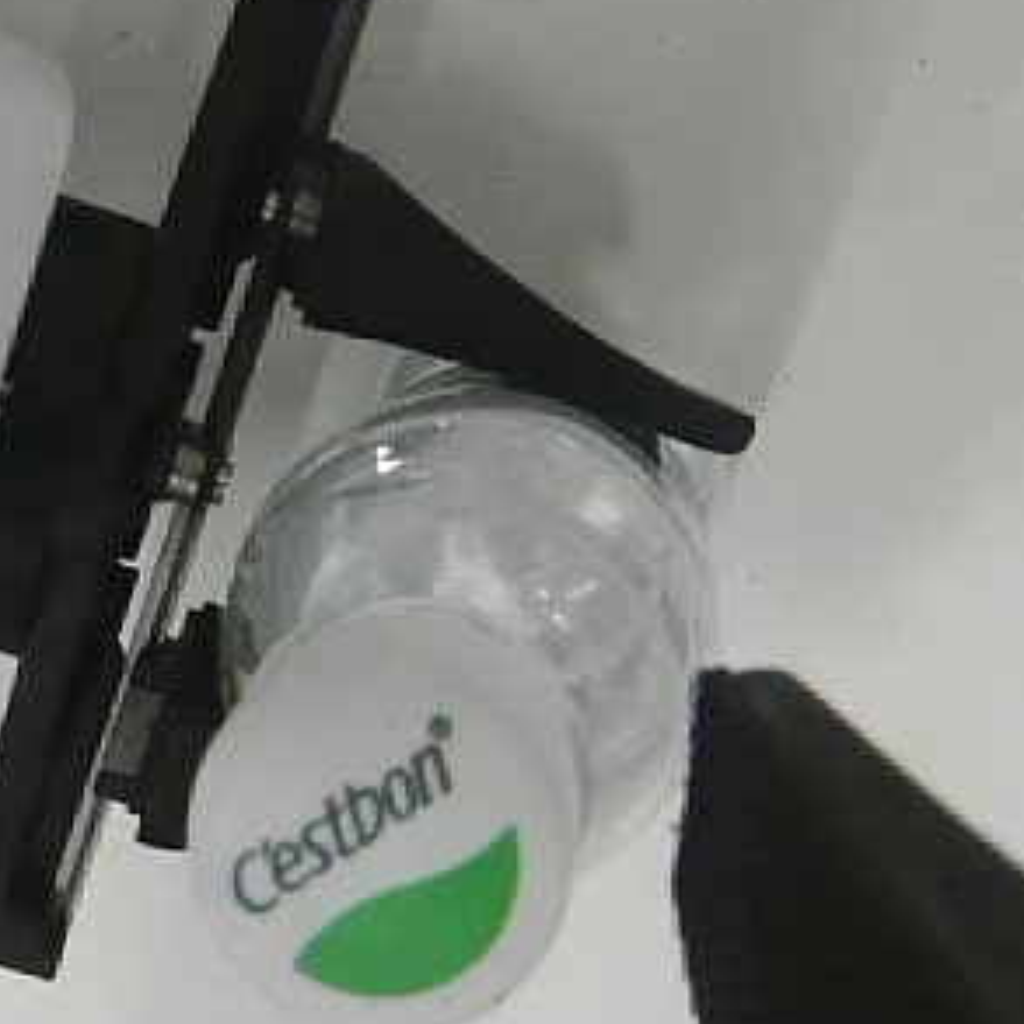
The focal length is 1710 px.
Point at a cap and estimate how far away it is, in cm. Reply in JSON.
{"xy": [386, 812], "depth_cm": 13.7}
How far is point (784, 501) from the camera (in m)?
0.304
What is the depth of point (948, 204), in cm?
28.8
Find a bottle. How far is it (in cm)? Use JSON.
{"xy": [466, 644], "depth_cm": 14.5}
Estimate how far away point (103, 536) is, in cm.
22.1
